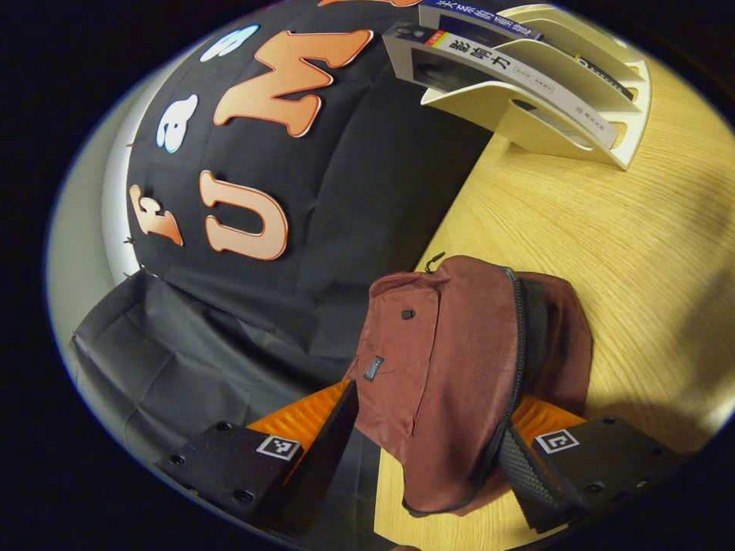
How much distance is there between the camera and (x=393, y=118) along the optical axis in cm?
43.3

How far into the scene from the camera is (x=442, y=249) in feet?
1.830

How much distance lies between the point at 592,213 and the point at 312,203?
589mm

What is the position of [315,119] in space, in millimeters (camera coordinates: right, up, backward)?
(-140, 399, -447)

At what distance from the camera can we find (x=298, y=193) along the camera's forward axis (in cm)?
58.1

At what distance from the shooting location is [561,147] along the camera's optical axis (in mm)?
168

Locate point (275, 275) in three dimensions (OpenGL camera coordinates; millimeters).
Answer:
(-314, 2, -790)

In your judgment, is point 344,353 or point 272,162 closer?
point 272,162

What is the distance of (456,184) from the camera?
21.99 inches

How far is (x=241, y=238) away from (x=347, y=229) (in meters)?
0.354

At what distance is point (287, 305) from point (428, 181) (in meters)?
0.669

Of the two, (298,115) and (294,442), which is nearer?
(294,442)

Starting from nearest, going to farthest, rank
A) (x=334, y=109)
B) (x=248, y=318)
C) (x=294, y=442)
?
(x=294, y=442) < (x=334, y=109) < (x=248, y=318)

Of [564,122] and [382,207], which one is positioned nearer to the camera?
[564,122]

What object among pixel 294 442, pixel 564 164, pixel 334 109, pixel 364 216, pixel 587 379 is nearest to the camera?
pixel 294 442

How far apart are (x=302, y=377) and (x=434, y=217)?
28.27 inches

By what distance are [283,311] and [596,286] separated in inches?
35.58

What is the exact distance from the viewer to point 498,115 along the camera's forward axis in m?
0.175

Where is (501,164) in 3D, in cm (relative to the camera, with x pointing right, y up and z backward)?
(24.4, 24.4, -37.1)

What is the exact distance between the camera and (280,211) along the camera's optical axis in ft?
2.048

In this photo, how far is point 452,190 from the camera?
0.570 meters

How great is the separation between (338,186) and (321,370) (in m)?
0.659

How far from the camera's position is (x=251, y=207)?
0.619m
